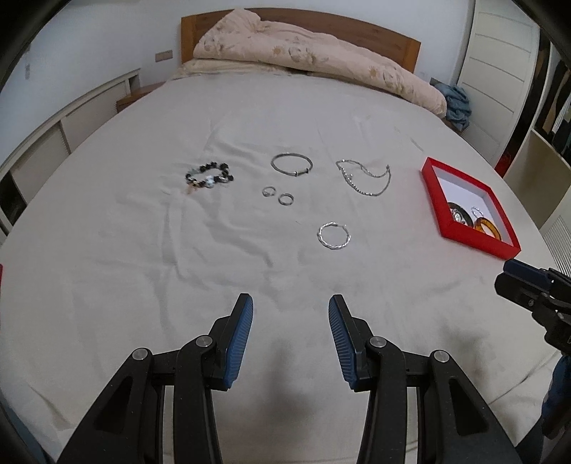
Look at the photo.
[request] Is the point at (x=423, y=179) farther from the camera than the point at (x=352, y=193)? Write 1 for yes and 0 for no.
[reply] 1
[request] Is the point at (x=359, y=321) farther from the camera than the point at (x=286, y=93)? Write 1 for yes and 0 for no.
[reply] 0
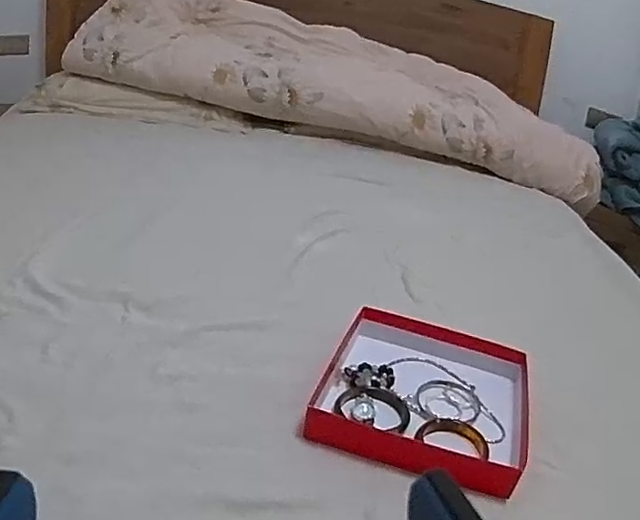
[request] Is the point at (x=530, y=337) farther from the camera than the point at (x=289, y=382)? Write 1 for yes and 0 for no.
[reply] 1
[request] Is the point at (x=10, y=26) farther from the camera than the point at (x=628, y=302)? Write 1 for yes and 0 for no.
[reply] 1
